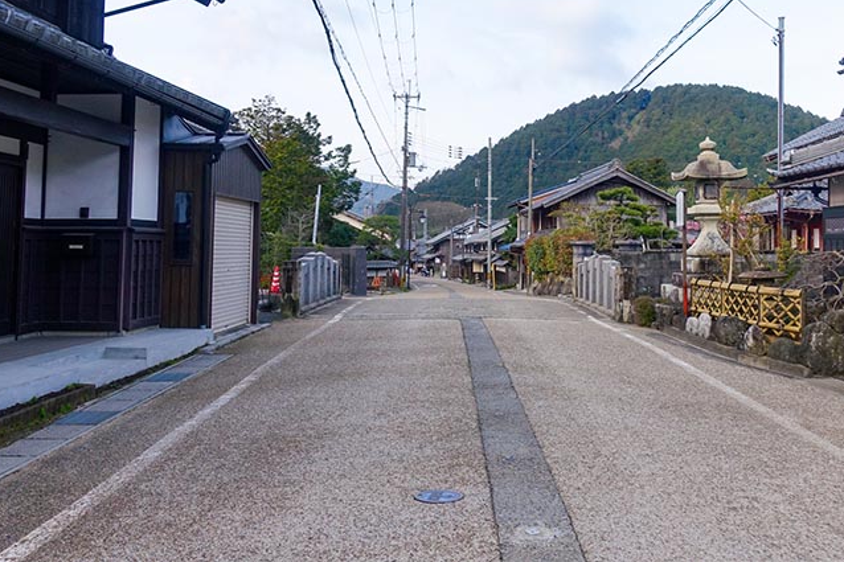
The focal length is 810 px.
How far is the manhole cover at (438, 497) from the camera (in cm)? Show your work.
Opposite edges: (413, 497), (463, 497)
True size ≈ 30.8 cm
Apparent size = 463 - 413 = 50 px
Distance from the camera = focal length * true size / apparent size = 810 * 30.8 / 50 = 499.0 cm
